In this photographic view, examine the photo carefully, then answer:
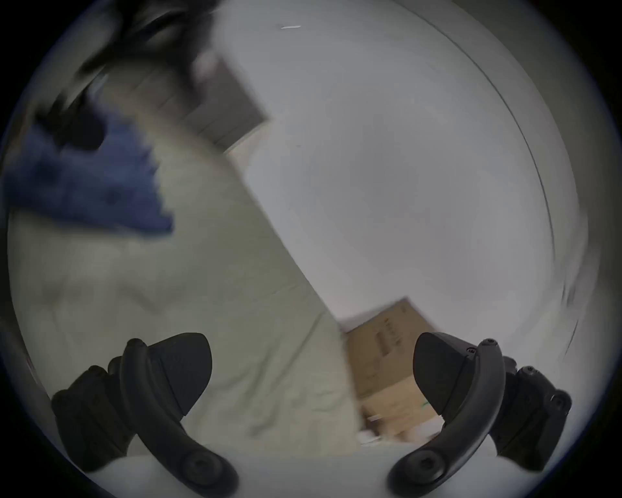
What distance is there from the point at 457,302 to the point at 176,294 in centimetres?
163.8

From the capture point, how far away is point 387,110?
0.933 metres

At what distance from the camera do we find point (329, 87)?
0.939 m

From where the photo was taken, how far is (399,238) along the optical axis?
3.516 feet

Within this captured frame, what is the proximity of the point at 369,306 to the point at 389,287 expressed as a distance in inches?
7.46

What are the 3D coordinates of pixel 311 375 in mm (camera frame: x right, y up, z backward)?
(0, -392, -487)

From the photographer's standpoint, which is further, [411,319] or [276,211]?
[276,211]

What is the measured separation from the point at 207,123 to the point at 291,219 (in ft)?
2.484

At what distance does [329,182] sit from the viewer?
1059 mm

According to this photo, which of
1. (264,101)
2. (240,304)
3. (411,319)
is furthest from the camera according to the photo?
(264,101)

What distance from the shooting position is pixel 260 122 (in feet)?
3.319

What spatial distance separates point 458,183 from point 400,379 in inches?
49.11

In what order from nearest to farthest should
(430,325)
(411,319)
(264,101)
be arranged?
1. (430,325)
2. (411,319)
3. (264,101)

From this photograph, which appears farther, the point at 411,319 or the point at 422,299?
the point at 422,299

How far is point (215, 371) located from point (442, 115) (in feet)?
5.838

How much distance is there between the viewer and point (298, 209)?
43.36 inches

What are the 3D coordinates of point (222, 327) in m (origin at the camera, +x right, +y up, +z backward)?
(-0.191, -0.168, -0.345)

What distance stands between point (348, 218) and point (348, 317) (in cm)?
66.5

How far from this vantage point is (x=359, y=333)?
1.053m

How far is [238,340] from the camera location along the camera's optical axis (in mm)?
362

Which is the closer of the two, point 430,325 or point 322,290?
point 430,325

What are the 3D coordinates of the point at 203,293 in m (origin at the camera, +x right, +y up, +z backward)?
(-0.237, -0.097, -0.357)

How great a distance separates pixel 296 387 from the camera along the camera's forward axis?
395 mm
